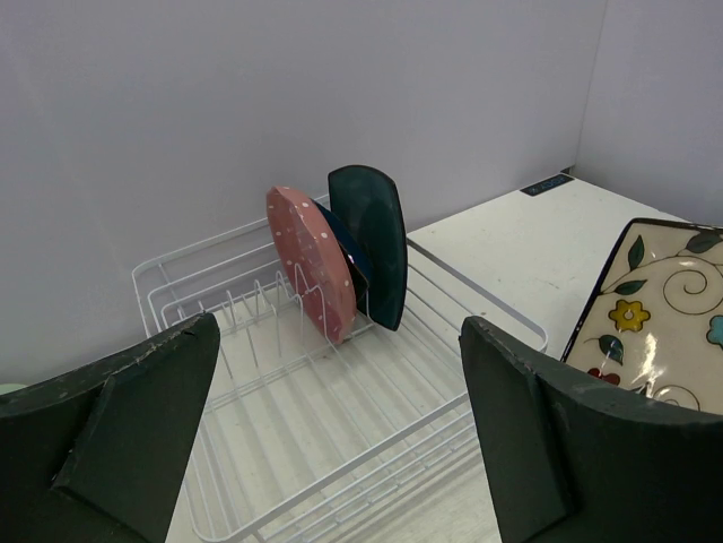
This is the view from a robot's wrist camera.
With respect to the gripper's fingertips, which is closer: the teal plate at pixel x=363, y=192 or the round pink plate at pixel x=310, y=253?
the round pink plate
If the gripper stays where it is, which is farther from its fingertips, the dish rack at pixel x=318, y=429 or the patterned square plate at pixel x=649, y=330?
the patterned square plate
